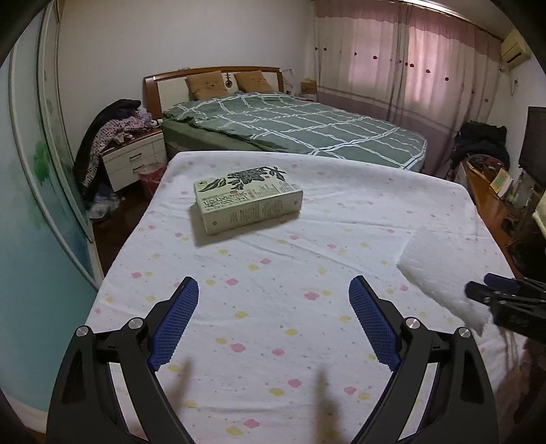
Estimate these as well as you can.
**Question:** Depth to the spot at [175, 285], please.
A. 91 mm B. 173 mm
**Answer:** B. 173 mm

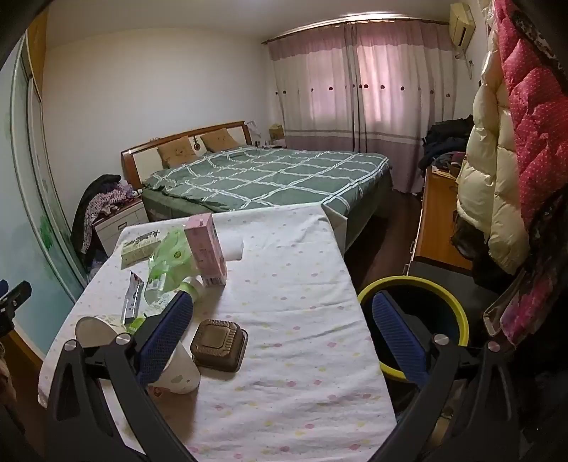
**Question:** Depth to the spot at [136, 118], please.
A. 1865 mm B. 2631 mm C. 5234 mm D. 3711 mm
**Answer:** A. 1865 mm

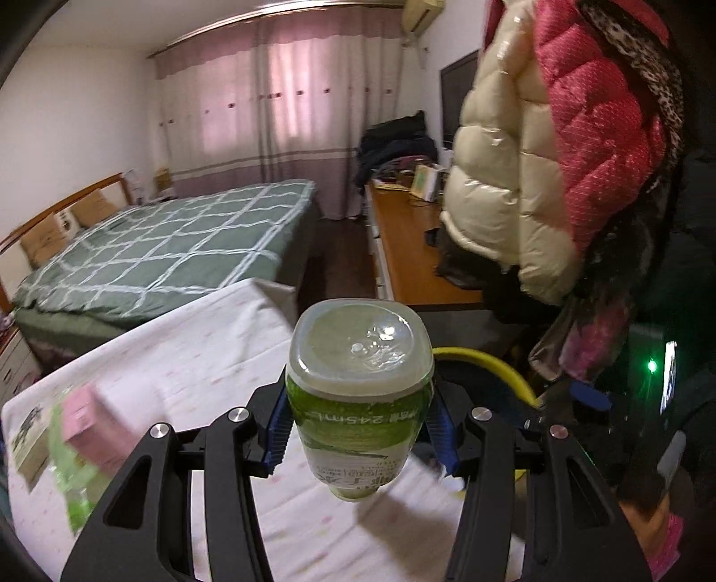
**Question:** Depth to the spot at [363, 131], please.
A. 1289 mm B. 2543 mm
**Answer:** B. 2543 mm

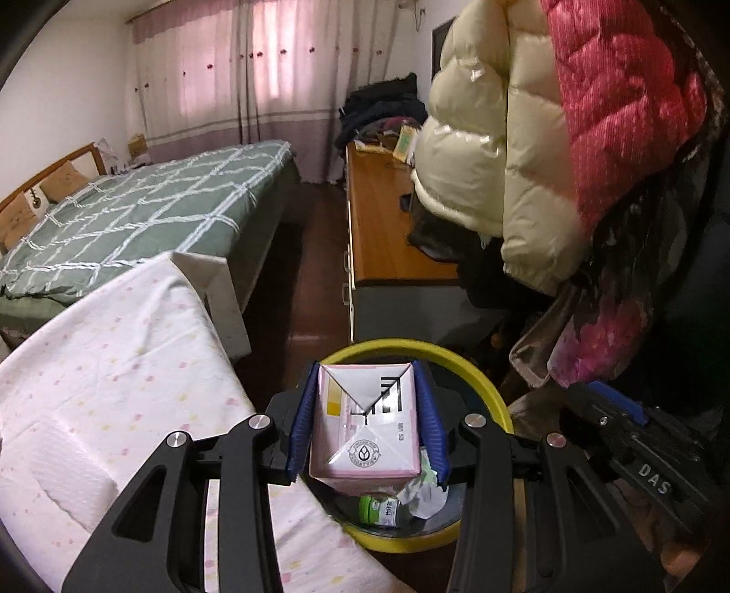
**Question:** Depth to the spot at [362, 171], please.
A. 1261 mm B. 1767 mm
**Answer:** A. 1261 mm

